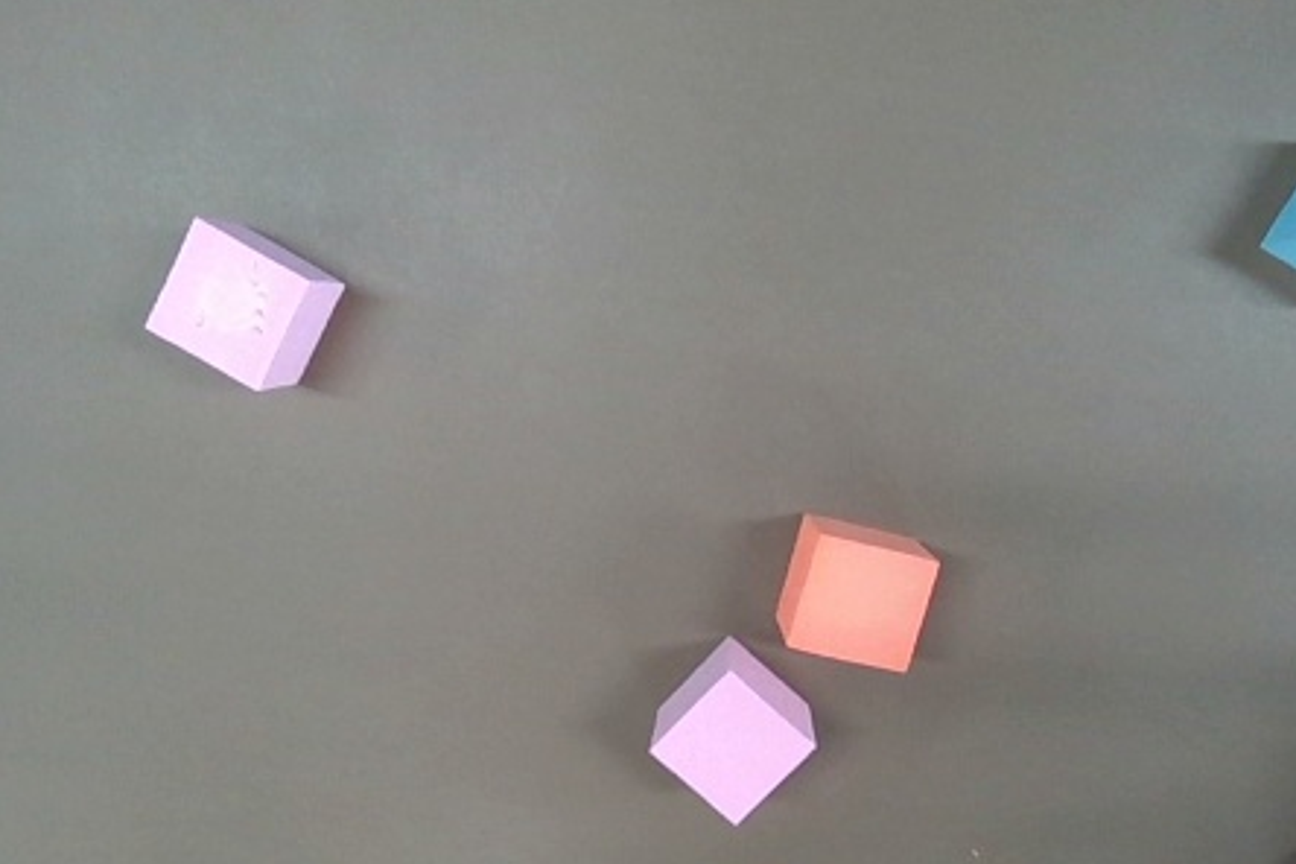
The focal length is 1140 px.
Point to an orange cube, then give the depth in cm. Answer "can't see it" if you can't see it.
(859, 594), 55.8 cm
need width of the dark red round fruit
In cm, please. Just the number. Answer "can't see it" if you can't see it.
can't see it
